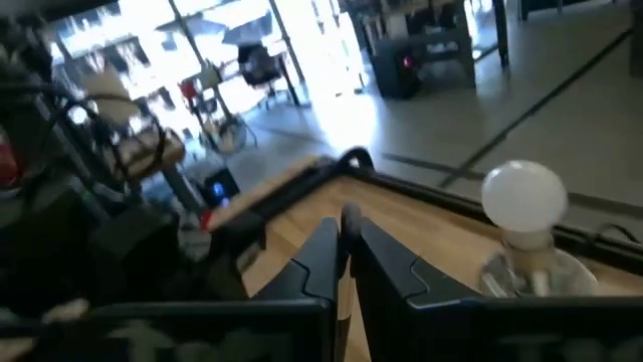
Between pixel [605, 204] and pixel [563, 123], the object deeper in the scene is pixel [563, 123].
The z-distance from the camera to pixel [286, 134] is 3.73 meters.
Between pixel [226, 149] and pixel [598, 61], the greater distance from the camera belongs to pixel [226, 149].
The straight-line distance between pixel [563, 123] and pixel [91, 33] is 4.34 meters.
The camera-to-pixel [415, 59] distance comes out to 3.35 meters.
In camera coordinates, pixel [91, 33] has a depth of 3.44 meters.
